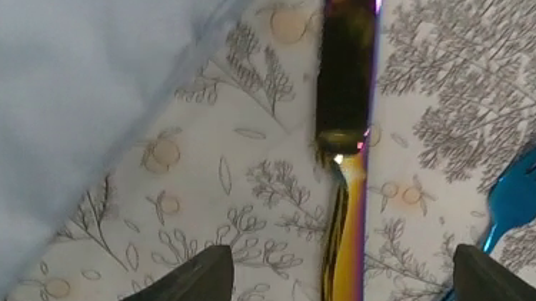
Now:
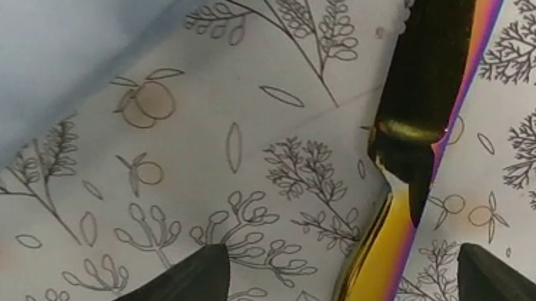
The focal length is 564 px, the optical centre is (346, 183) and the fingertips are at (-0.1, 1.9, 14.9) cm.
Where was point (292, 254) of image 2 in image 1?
[282, 251]
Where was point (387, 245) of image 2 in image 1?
[351, 230]
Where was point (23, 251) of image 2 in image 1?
[87, 283]
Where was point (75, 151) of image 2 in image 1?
[116, 199]
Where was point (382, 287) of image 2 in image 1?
[354, 266]
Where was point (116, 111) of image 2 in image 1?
[141, 165]
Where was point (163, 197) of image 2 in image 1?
[181, 222]
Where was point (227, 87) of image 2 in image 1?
[213, 134]
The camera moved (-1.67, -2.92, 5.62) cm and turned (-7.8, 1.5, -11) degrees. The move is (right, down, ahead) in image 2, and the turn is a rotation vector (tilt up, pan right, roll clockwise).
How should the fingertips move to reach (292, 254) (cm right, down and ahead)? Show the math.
Same point in image 1: (282, 251)
Lens distortion: small
Without the rotation = (282, 251) rotated by (7.8, -1.5, 11) degrees = (263, 160)
Parallax in y = 160 − 254 = -94 px
Pixels from centre = 160 − 183 = -23 px
Depth = (focal length × move down − pixels from centre × move ahead) / parallax = (564 × (-2.92) − (-23) × 5.62) / (-94) = (-1646.88 − (-129.26)) / (-94) = -1517.62 / (-94) = 16.1 cm
Right of the camera = (x − centre x) × depth / focal length = (292 − 346) × 16.1 / 564 = -1.5 cm
Down from the camera = (y − centre y) × depth / focal length = (254 − 183) × 16.1 / 564 = 2.0 cm
From the fingertips = (right, down, depth) − fingertips = (-1.5, 2.0, 16.1) − (-0.1, 1.9, 14.9) = (-1.4, 0.1, 1.2) cm
Would the fingertips close on that exact spot? maybe
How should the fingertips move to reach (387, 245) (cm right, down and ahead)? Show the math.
Same point in image 1: (351, 230)
Lens distortion: small
Without the rotation = (351, 230) rotated by (7.8, -1.5, 11) degrees = (335, 152)
Parallax in y = 152 − 245 = -93 px
Pixels from centre = 152 − 183 = -31 px
Depth = (focal length × move down − pixels from centre × move ahead) / parallax = (564 × (-2.92) − (-31) × 5.62) / (-93) = (-1646.88 − (-174.22)) / (-93) = -1472.66 / (-93) = 15.8 cm
Right of the camera = (x − centre x) × depth / focal length = (387 − 346) × 15.8 / 564 = 1.1 cm
Down from the camera = (y − centre y) × depth / focal length = (245 − 183) × 15.8 / 564 = 1.7 cm
From the fingertips = (right, down, depth) − fingertips = (1.1, 1.7, 15.8) − (-0.1, 1.9, 14.9) = (1.2, -0.2, 0.9) cm
Would the fingertips close on that exact spot? maybe
